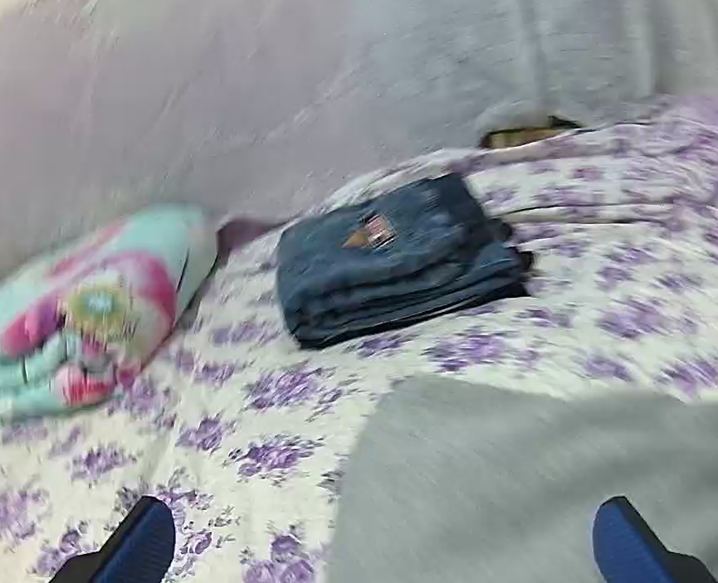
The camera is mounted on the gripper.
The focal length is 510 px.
The depth of the surface at (x=43, y=55) is 69.1 centimetres.
Between the surface at (x=349, y=508) and the surface at (x=150, y=259), the one that comes first in depth is the surface at (x=349, y=508).
Ranking the surface at (x=574, y=118) and the surface at (x=528, y=243) by depth, the farther comes out as the surface at (x=574, y=118).
Of the surface at (x=529, y=339) and the surface at (x=270, y=452), nearest the camera position is the surface at (x=270, y=452).
The Euclidean distance from the surface at (x=150, y=259) to the surface at (x=270, y=452) measures 36.1 centimetres.
